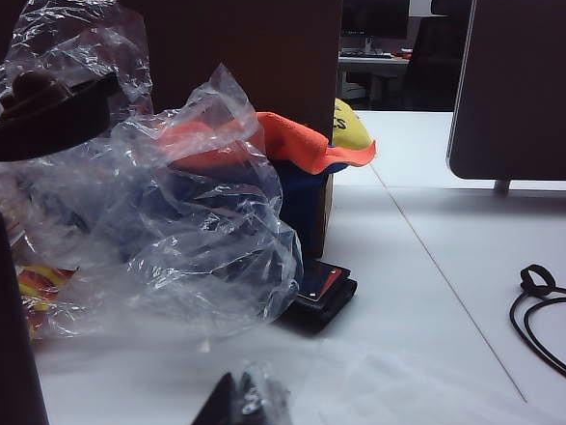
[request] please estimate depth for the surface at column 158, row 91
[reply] 26.5 inches
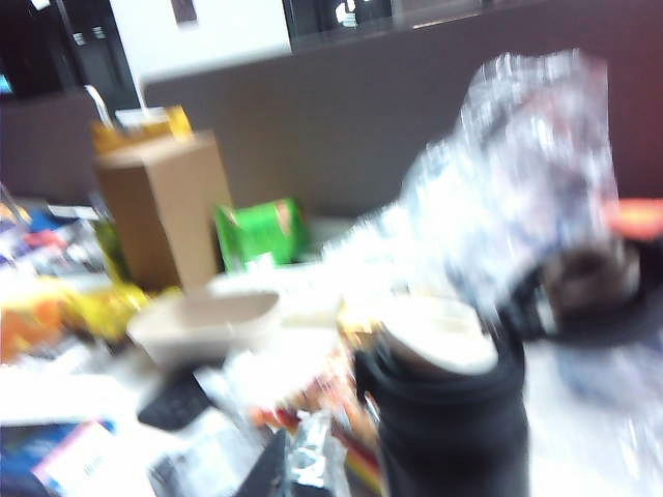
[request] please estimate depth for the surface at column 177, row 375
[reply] 21.5 inches
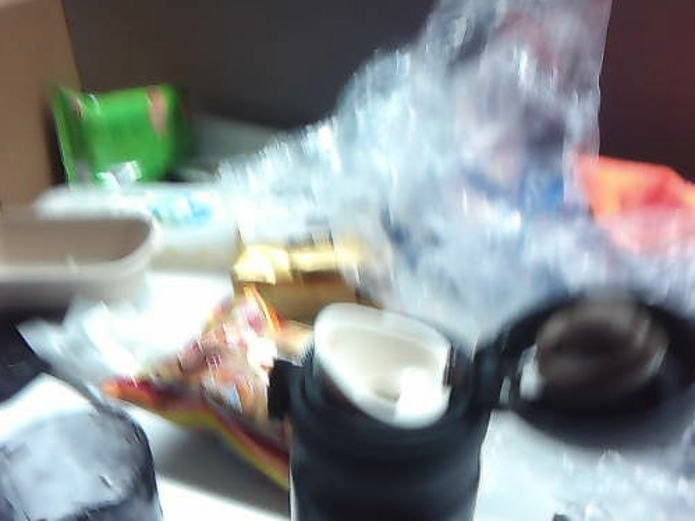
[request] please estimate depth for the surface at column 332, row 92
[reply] 29.2 inches
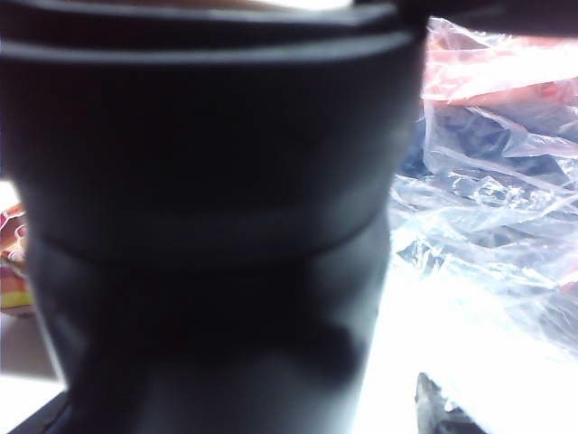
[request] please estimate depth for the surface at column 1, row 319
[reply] 10.6 inches
